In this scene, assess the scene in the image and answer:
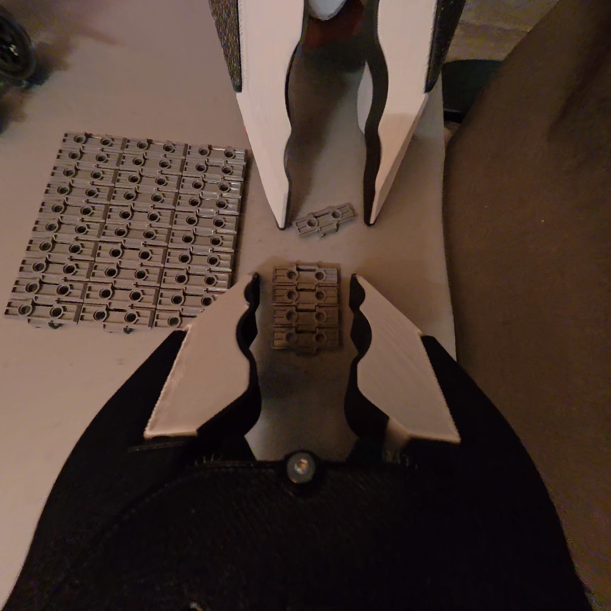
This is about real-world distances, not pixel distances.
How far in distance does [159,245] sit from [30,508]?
0.467ft

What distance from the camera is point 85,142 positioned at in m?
0.161

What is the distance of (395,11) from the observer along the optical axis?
100 millimetres

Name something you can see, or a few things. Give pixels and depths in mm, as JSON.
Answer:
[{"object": "pale table", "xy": [99, 380], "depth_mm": 137}, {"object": "single loose grey link", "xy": [325, 220], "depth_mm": 162}, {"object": "dark wheel", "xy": [13, 62], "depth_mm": 161}]

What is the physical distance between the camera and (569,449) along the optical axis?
0.393 feet

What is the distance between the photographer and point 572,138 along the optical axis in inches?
5.33

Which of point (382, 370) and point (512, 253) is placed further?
point (512, 253)

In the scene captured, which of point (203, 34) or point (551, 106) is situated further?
point (203, 34)

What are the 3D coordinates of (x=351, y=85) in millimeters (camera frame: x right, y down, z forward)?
(34, -163, 190)

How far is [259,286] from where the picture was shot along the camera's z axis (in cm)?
15.3

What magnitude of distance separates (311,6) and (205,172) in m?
0.096

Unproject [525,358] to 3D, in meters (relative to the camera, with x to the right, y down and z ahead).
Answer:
(0.114, 0.027, 0.133)

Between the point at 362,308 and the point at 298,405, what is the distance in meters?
0.069

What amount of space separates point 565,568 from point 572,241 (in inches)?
5.78

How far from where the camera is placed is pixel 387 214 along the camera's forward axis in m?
0.168

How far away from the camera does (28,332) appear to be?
0.460 feet

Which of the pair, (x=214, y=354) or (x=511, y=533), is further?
(x=214, y=354)

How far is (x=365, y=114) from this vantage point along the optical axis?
15.7 cm
